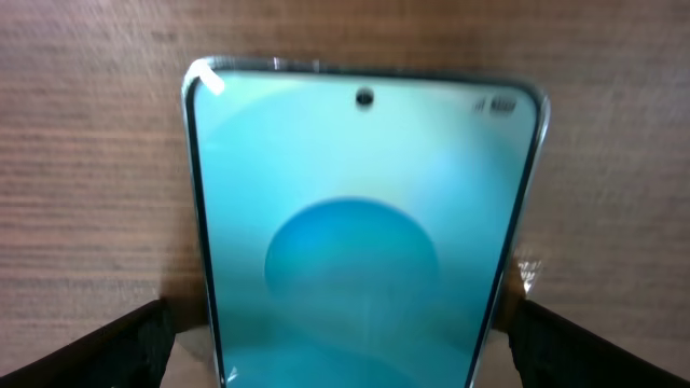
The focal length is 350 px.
left/right + up/down from the tool axis to the phone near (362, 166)
Roughly is fine. Tell me briefly.
Answer:
Go 0 cm right and 5 cm up.
